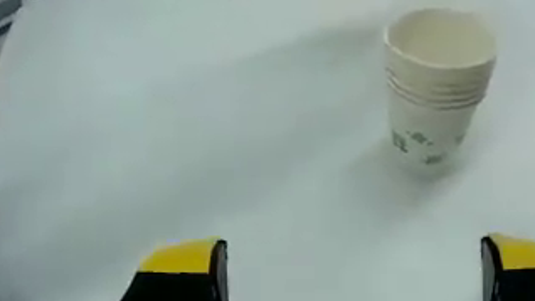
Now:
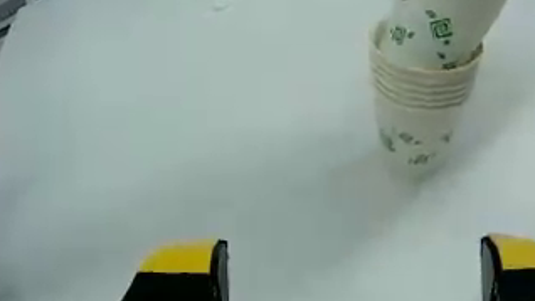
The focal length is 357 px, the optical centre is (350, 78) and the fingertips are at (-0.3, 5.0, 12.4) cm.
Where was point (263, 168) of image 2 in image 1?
[271, 169]
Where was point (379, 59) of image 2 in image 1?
[393, 58]
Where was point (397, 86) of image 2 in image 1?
[411, 86]
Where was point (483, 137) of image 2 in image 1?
[495, 136]
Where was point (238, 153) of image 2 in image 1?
[244, 154]
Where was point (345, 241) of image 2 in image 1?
[355, 242]
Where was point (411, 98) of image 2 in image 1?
[426, 98]
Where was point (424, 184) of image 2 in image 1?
[436, 184]
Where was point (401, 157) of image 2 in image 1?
[413, 157]
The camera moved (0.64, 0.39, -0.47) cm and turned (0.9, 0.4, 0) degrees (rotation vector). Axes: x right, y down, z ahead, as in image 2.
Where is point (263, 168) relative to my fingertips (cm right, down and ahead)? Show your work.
Match in image 1: (271, 169)
Lens distortion: small
Without the rotation = (271, 169) rotated by (-0.9, -0.4, 0) degrees = (268, 175)
Shift in y = 175 - 168 = 7 px, too small to triangulate
Depth by eye: about 28.6 cm
Right of the camera: about -7.3 cm
Down from the camera: about 7.5 cm
From the fingertips = (right, down, depth) - fingertips = (-7.3, 7.5, 28.6) - (-0.3, 5.0, 12.4) = (-7.0, 2.5, 16.2) cm
Between the fingers? no
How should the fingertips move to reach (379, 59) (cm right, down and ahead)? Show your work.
Match in image 1: (393, 58)
Lens distortion: too large to triangulate
Depth by eye: about 22.7 cm
Right of the camera = (x - centre x) * depth / focal length = (379 - 350) * 22.7 / 357 = 1.8 cm
Down from the camera = (y - centre y) * depth / focal length = (59 - 78) * 22.7 / 357 = -1.2 cm
From the fingertips = (right, down, depth) - fingertips = (1.8, -1.2, 22.7) - (-0.3, 5.0, 12.4) = (2.1, -6.2, 10.3) cm
Between the fingers? no
